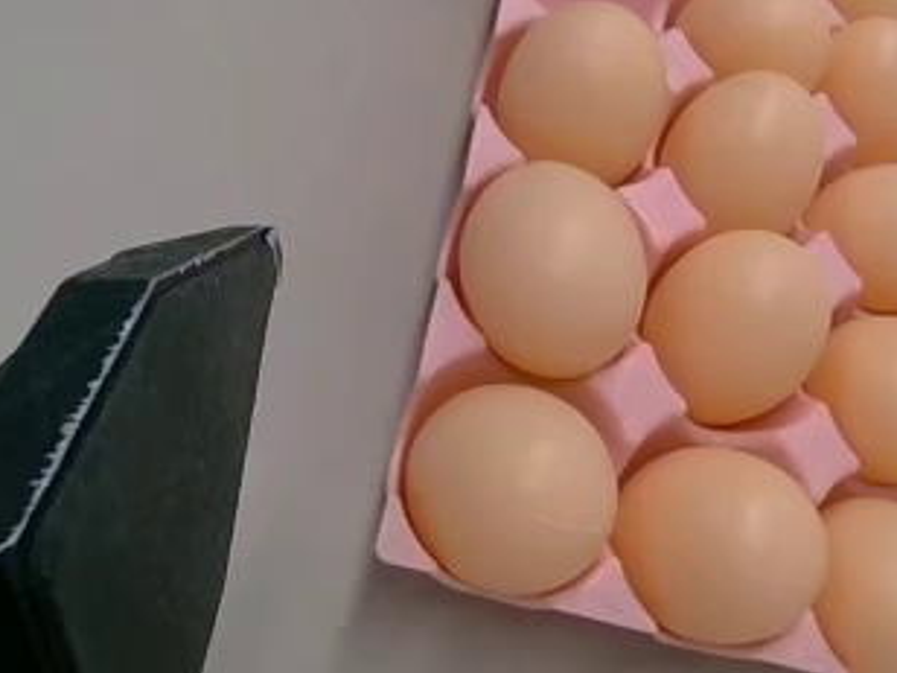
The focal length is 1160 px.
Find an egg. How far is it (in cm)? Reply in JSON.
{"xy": [723, 543], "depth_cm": 22.4}
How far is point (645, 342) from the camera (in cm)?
25.8
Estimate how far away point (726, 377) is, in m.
0.252
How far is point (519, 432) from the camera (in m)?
0.219
